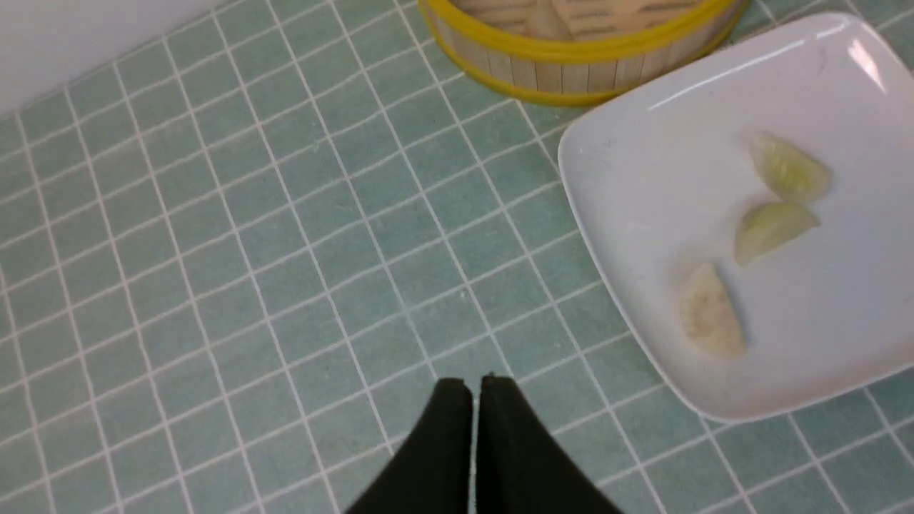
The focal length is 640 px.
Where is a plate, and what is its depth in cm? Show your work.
Pixel: (643, 143)
Opposite edges: (708, 56), (843, 393)
Size in the image = sqrt((843 - 708)**2 + (393 - 56)**2) = 363 px
Real size ~ 23.6 cm
Distance = focal length * real size / size in the image = 640 * 23.6 / 363 = 41.6 cm
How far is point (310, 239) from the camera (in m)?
0.482
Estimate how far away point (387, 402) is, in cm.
43.8
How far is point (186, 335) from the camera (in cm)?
47.7
